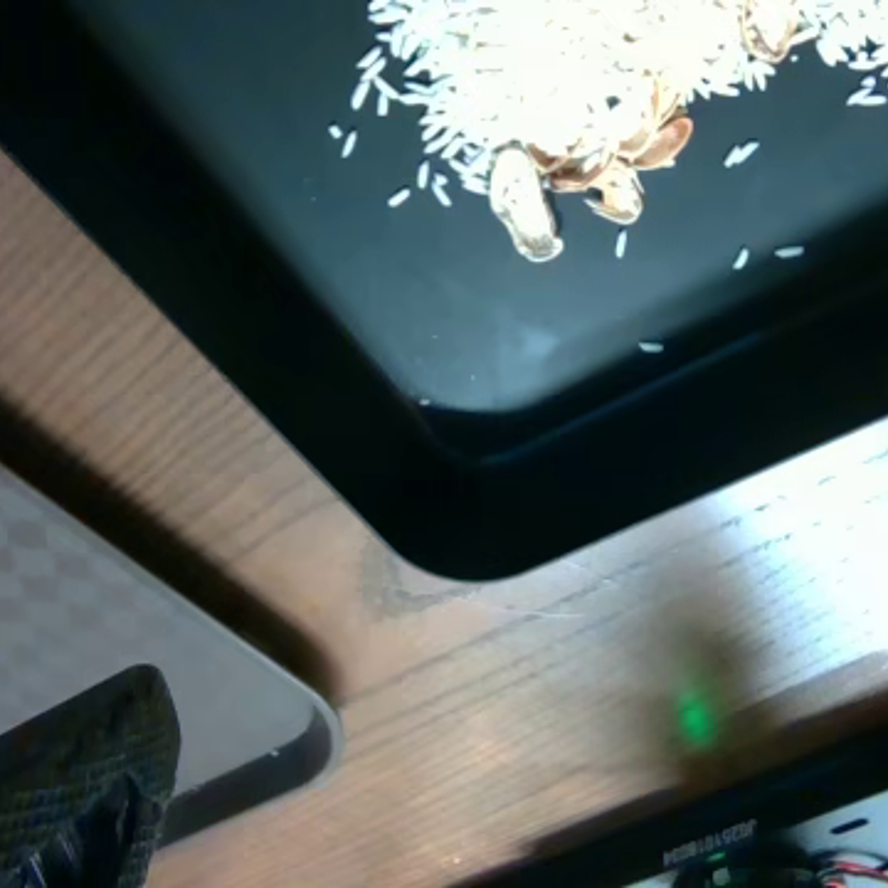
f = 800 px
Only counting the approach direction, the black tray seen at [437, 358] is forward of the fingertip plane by 13.6 cm.
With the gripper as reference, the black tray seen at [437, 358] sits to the left.
